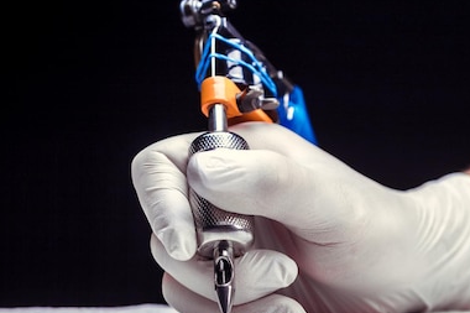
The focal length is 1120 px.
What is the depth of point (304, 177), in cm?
48.5
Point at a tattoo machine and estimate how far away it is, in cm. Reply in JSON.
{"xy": [223, 108], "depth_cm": 48.5}
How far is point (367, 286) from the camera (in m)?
0.553
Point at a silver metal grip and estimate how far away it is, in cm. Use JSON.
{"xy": [214, 215], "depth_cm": 46.1}
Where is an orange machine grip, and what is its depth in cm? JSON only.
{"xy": [228, 99], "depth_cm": 48.8}
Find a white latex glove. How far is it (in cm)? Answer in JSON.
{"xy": [318, 234], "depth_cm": 51.3}
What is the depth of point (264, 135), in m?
0.533
